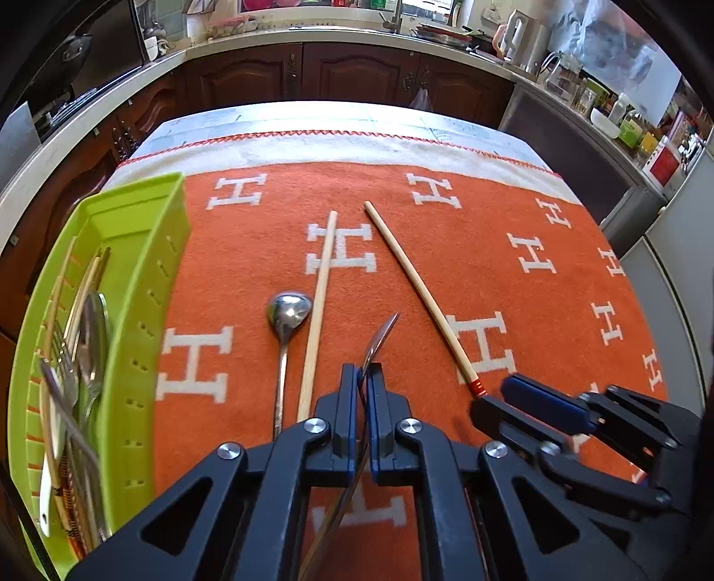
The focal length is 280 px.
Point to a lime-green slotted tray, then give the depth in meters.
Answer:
(147,286), 0.116 meters

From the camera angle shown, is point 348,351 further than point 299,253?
No

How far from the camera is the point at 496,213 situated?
23.0 cm

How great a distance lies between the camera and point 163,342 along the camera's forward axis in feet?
0.439

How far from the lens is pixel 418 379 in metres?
0.143

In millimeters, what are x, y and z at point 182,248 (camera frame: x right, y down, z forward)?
(-123, -40, 164)

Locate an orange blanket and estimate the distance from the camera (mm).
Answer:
(513, 286), 186 mm

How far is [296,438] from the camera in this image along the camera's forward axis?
7.4 centimetres

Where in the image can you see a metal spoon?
(379, 342)

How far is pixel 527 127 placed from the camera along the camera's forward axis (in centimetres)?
63.9

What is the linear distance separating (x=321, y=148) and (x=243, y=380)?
9.04 inches

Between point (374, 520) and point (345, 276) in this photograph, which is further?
point (345, 276)

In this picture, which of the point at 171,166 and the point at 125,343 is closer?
the point at 125,343

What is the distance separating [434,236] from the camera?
199mm

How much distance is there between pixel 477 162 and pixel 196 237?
12.28 inches

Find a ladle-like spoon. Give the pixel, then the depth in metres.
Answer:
(288, 313), 0.148 metres

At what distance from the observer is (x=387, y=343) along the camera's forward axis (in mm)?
152

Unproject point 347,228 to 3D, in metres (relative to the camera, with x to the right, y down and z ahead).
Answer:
(-0.006, -0.054, 0.192)

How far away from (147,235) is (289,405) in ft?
0.574

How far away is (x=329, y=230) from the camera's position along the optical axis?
0.187m

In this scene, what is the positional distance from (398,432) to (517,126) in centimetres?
104.7
